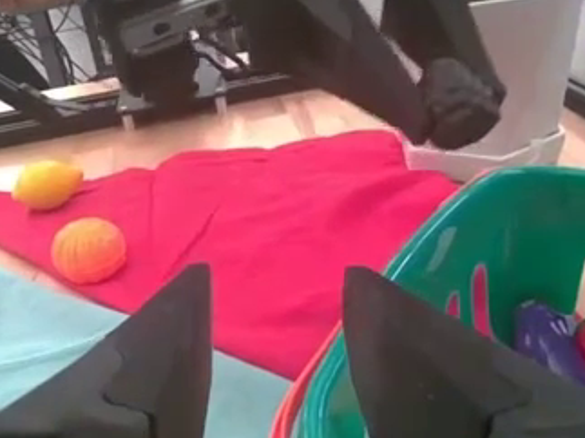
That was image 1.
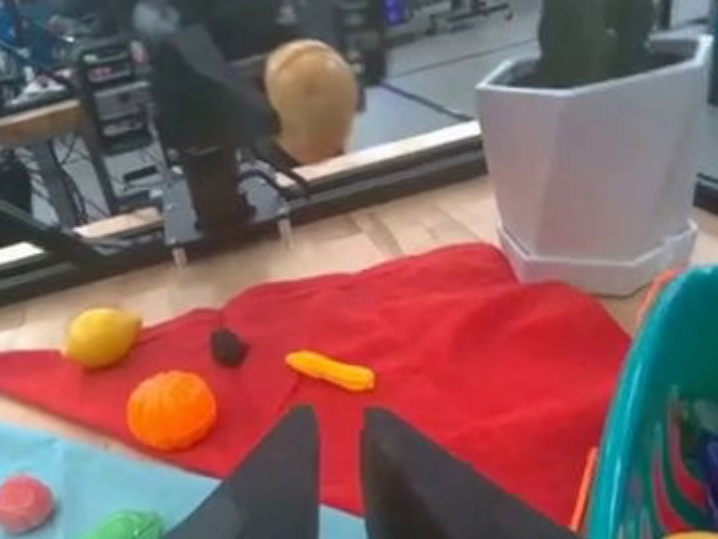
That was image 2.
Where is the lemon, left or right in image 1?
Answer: left
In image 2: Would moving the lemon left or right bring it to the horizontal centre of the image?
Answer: right
